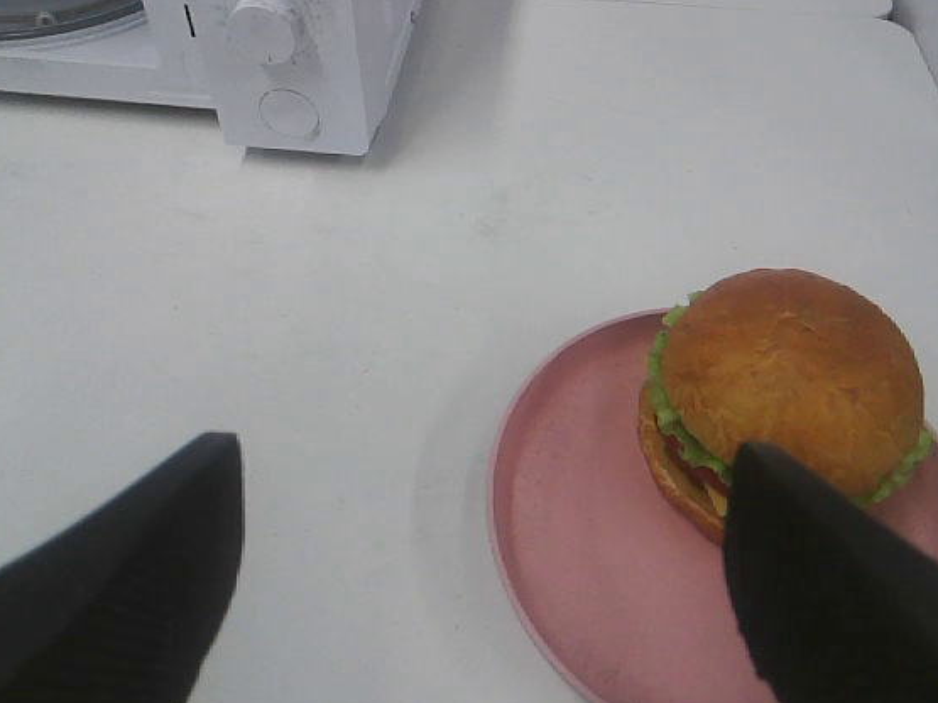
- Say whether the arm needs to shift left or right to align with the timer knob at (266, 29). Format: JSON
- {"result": "left"}
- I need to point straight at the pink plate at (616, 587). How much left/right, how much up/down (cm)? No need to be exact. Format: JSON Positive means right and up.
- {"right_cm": 6, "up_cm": -18}
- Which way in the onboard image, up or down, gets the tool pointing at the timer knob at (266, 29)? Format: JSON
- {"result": "up"}
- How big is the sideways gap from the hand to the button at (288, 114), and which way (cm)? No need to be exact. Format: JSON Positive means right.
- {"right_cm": -12}
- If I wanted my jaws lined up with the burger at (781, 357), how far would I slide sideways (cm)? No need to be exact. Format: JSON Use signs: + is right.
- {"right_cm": 11}
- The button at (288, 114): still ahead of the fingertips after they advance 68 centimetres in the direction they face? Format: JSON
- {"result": false}
